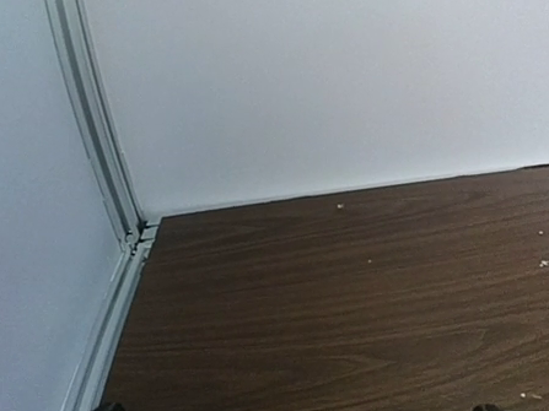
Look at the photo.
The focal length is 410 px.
Which has the larger distance to the camera, the point at [495, 99] or the point at [528, 355]?
Answer:
The point at [495, 99].
How far is the point at [415, 124] from me, looking through this camera?
Answer:
46.3 cm.
Estimate the distance that separates the point at [415, 124] and the point at [528, 355].
Answer:
30.6 cm.
Which is more close to camera, the point at [237, 288] or the point at [340, 152]?
Answer:
The point at [237, 288].
depth of the point at [447, 401]
Answer:
21.5 cm.
Compute the depth of the point at [472, 241] in camera coordinates.
Answer:
34.9 cm.
